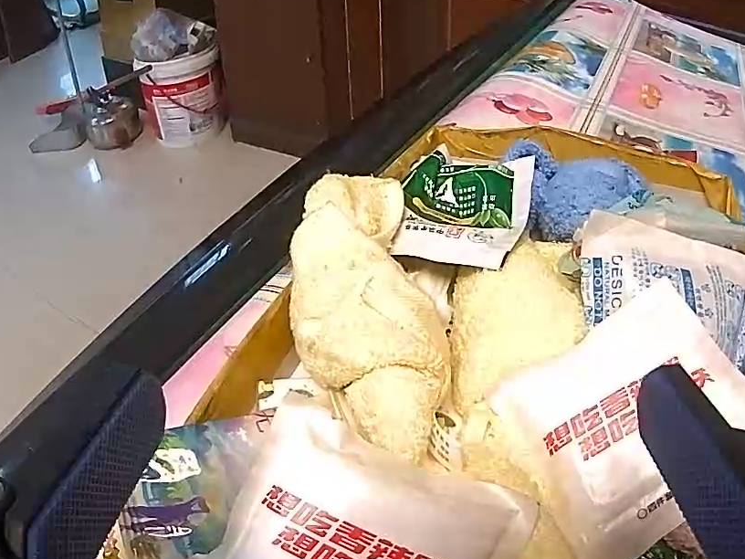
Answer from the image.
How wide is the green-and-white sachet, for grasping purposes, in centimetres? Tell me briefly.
About 5.5 cm across.

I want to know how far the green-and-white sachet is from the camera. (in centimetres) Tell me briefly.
24.0 cm, roughly.

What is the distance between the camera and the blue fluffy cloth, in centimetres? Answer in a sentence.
Its depth is about 25.9 cm.

